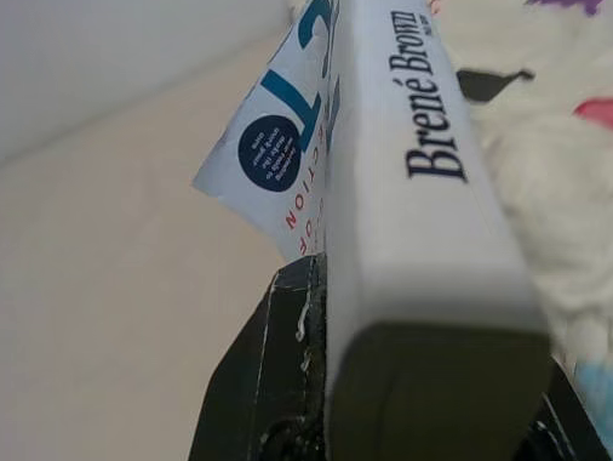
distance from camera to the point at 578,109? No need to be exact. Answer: Approximately 18 in
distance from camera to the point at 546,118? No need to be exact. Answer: Approximately 18 in
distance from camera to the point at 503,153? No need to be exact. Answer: Approximately 18 in
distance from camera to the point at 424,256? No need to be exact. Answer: Approximately 2 in
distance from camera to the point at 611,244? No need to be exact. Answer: Approximately 14 in
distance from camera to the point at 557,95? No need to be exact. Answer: Approximately 20 in
